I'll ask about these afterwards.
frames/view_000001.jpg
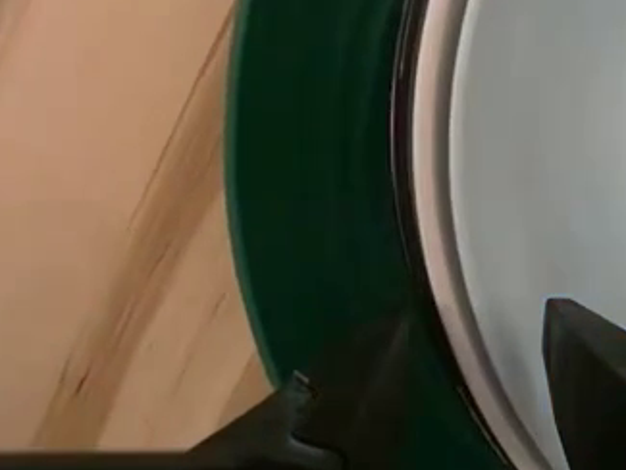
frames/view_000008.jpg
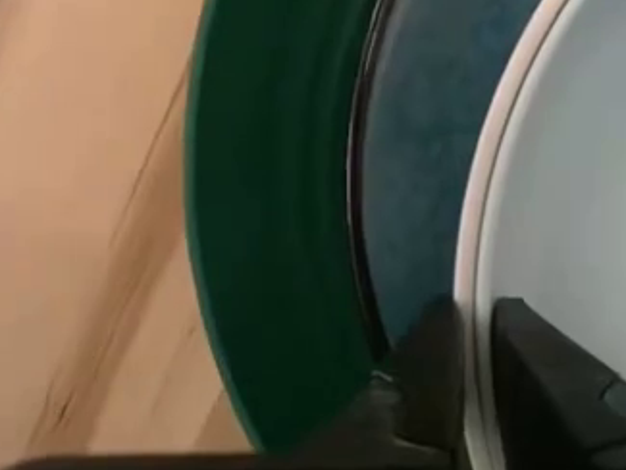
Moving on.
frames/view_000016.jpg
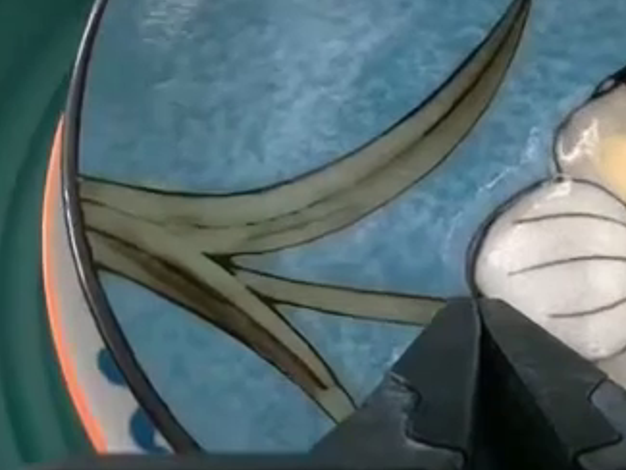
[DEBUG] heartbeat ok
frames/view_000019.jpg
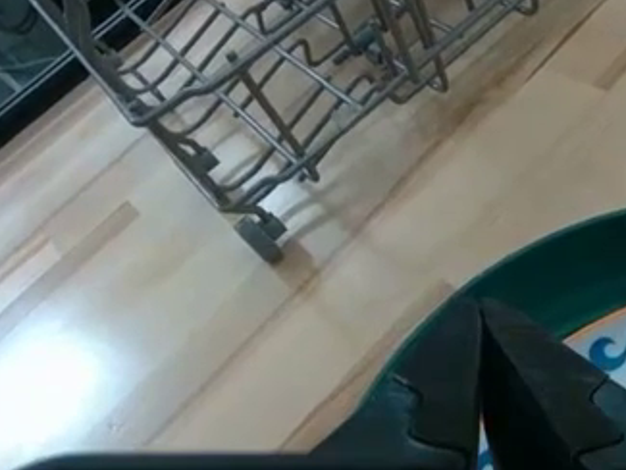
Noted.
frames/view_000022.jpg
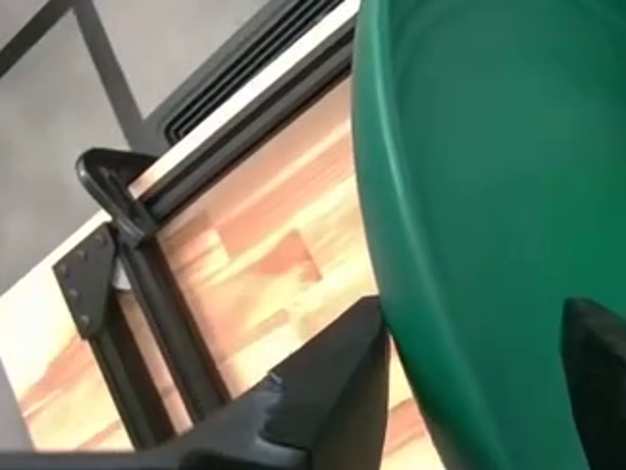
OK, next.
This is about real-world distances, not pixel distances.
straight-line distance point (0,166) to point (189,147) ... 168 centimeters.
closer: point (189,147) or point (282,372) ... Point (282,372).
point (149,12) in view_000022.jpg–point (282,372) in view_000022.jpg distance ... 169 centimeters.
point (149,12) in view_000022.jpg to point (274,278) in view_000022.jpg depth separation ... 121 centimeters.
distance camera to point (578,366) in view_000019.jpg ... 7 centimeters.
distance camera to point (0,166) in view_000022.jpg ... 192 centimeters.
